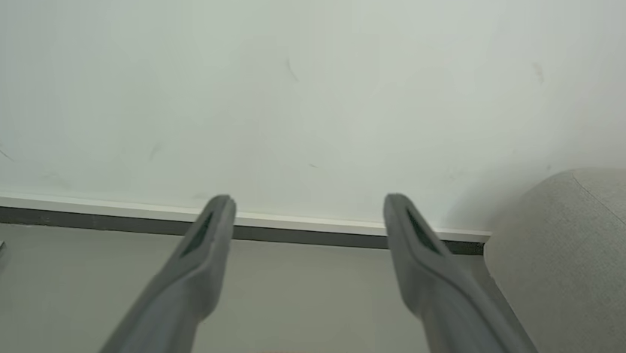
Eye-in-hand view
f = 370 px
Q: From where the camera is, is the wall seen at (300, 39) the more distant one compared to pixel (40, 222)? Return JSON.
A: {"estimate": false}
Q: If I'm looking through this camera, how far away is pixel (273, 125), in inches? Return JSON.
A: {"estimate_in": 24.8}
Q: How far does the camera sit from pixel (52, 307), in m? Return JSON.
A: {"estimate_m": 0.560}
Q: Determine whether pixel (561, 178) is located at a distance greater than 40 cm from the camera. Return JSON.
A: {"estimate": true}
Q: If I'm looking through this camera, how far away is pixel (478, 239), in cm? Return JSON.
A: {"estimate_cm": 83.8}
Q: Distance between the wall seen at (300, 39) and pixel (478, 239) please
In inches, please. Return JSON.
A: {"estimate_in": 23.5}
